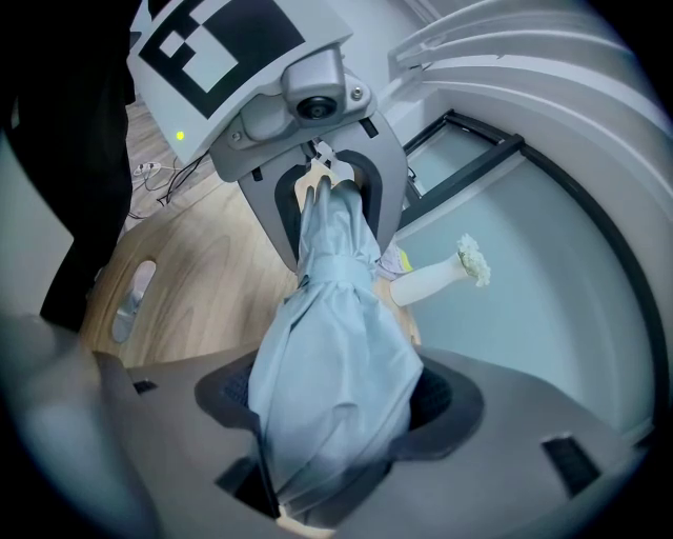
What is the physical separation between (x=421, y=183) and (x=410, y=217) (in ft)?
1.333

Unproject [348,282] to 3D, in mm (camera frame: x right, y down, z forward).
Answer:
(8, 10, 108)

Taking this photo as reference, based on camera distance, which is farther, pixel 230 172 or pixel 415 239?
pixel 415 239

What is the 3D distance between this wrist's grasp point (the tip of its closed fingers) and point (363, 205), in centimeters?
10.8

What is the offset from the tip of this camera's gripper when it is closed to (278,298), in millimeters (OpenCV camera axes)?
(-94, -1, 153)

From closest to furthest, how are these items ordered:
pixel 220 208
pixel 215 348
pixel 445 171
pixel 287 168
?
1. pixel 287 168
2. pixel 215 348
3. pixel 220 208
4. pixel 445 171

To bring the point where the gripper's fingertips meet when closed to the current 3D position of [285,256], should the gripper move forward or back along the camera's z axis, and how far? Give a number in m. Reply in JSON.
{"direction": "forward", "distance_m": 0.026}

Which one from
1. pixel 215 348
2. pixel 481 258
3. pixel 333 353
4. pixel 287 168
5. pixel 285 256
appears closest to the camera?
pixel 333 353

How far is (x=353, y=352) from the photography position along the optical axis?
0.070m

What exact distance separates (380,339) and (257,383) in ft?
0.207

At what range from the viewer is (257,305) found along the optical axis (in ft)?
0.754

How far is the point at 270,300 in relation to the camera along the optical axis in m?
0.248

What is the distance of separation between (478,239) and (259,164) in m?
1.081

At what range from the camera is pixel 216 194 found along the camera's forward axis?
25.1cm

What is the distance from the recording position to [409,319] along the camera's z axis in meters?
0.553

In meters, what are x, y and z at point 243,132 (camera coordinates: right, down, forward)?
(-0.054, -0.079, 0.067)

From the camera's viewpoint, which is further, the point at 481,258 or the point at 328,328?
the point at 481,258

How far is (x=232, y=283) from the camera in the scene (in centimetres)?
21.8

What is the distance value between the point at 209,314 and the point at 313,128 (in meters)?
0.239

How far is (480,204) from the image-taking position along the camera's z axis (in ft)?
2.501

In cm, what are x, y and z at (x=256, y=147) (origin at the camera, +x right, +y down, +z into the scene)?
(-5.0, -7.4, 7.8)

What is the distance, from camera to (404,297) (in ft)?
1.651

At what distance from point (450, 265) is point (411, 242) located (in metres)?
0.780

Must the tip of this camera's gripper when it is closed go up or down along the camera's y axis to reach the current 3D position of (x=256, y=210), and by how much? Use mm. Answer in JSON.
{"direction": "up", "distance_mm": 95}

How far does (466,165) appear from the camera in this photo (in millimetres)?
796

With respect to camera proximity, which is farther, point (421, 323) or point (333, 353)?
point (421, 323)

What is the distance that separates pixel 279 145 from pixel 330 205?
0.196 ft
